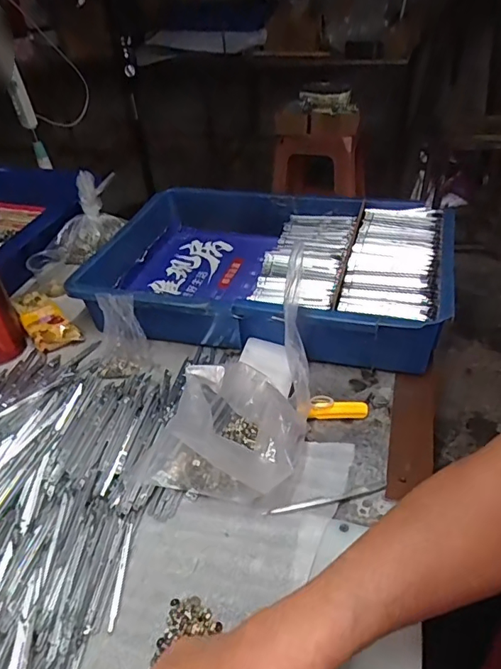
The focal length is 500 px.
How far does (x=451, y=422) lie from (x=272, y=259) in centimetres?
87.0

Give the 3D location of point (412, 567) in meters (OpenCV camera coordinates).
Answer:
(0.089, 0.127, 0.267)

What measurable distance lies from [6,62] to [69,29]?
9.22 inches

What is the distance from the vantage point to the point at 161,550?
15.38 inches

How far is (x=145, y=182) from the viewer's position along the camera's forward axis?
1.924 metres

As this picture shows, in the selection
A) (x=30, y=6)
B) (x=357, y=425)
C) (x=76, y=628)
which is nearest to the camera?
(x=76, y=628)

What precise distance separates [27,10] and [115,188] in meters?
0.642

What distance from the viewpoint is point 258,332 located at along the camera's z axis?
20.89 inches

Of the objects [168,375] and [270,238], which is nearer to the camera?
[168,375]

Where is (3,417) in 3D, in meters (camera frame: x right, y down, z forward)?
(-0.245, 0.082, 0.493)

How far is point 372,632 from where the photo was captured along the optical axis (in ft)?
0.836

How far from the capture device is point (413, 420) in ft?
1.557

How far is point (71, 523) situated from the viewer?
394 mm

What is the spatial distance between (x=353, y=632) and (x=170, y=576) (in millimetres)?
170

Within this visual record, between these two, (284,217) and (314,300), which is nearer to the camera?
(314,300)

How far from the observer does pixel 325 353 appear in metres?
0.521

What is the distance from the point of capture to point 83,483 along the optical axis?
1.385 ft

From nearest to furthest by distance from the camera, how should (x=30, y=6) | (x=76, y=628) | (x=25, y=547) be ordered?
(x=76, y=628), (x=25, y=547), (x=30, y=6)

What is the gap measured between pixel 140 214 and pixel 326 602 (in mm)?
597

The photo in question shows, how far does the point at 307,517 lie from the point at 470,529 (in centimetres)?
15.3

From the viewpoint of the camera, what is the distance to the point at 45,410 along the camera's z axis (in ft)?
1.619

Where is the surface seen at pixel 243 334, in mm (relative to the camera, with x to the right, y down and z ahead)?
(-8, 0, 549)

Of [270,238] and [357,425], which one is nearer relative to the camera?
[357,425]
